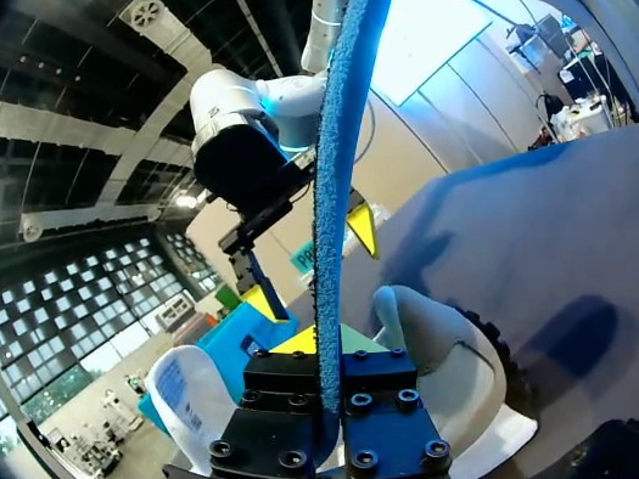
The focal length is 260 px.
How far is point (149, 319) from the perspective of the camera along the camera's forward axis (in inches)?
261.36

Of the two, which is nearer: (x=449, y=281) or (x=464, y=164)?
(x=449, y=281)

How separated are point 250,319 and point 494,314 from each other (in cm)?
44.5

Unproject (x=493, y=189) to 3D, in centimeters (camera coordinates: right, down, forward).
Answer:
(31.8, -8.9, 38.7)

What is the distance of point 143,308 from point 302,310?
843.0 cm

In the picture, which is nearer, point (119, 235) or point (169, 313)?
point (169, 313)

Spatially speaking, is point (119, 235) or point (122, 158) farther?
point (119, 235)

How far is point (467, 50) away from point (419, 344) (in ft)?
9.15

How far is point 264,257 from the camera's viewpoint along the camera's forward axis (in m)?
2.38

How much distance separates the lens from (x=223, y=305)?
722.4 cm

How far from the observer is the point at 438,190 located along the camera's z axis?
69.9 cm

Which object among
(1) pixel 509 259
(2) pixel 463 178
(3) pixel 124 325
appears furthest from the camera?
(3) pixel 124 325

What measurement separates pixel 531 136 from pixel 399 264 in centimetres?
257.1

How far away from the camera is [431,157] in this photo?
6.326 feet

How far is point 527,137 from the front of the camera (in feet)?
5.84

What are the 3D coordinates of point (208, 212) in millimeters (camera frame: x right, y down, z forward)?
(-1137, -270, 2458)

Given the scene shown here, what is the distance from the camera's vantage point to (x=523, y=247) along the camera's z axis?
0.697ft

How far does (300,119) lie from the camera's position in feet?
1.14

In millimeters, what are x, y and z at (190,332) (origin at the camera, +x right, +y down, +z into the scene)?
(-1736, 1261, 2992)

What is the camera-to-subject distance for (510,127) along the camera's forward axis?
5.868 ft

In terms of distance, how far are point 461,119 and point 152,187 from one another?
866.5cm

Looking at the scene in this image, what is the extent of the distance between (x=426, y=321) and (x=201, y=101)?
0.35m

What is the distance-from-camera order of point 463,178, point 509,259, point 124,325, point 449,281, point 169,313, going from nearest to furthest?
point 509,259, point 449,281, point 463,178, point 169,313, point 124,325
